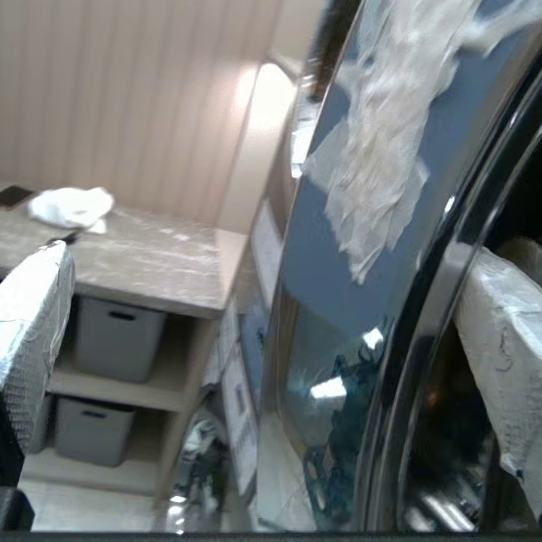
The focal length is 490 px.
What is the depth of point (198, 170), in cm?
161.4
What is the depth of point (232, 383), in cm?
94.7
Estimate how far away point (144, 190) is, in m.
1.630
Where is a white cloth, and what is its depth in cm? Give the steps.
Position in the image: (65, 208)
Endpoints: (32, 200), (108, 211)
Span in the image = √((108 − 32)² + (211 − 200)²) = 77 px
Real span ≈ 21.8 cm
Distance from the camera = focal length × real span / span in the image = 490 × 21.8 / 77 = 138.7 cm
